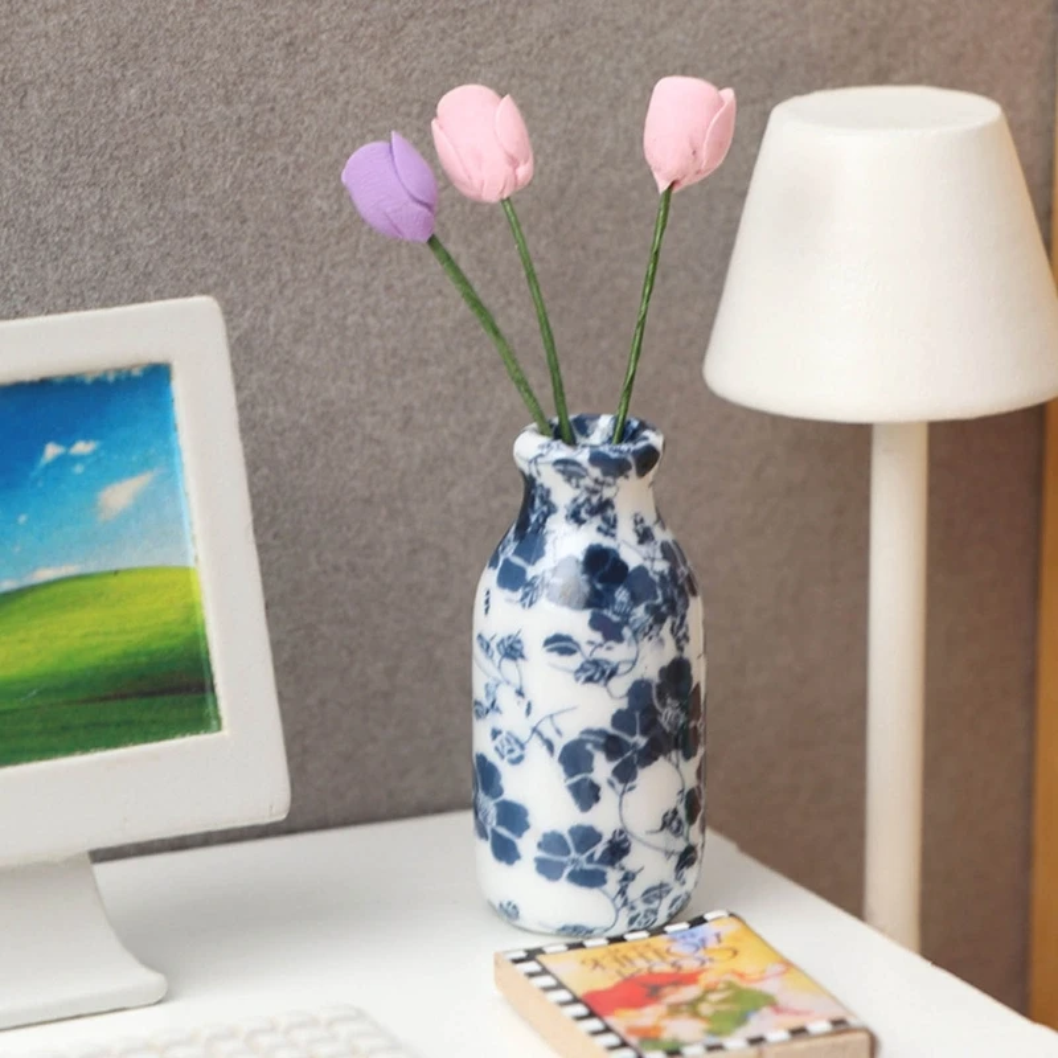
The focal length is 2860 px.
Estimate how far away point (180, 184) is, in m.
0.165
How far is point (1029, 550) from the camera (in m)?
0.192
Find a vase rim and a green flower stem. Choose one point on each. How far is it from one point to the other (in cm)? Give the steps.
Vase rim: pixel (594, 447), depth ≈ 15.2 cm
Green flower stem: pixel (643, 316), depth ≈ 15.5 cm
Offset across the image ≈ 0.8 cm
Depth offset = 15.5 - 15.2 = 0.3 cm
Distance = √(offset across the image² + depth offset²) = √(0.8² + 0.3²) = 0.9 cm
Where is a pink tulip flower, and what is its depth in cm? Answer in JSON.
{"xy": [483, 143], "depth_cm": 15.0}
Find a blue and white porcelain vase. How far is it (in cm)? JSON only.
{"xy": [589, 693], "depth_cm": 15.3}
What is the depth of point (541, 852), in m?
0.155
